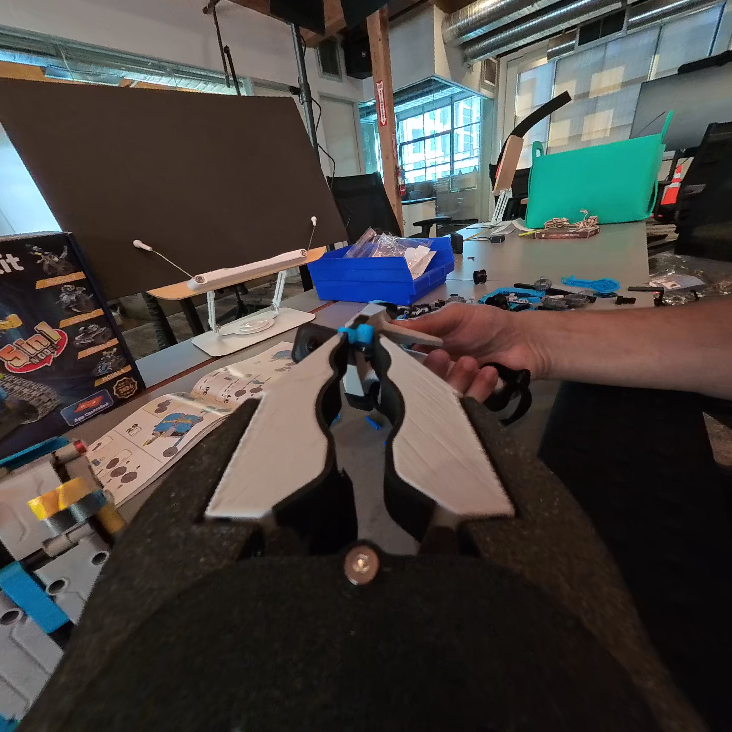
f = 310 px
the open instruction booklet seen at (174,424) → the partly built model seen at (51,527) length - 0.247 m
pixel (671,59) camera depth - 4.540 m
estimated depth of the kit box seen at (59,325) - 0.365 m
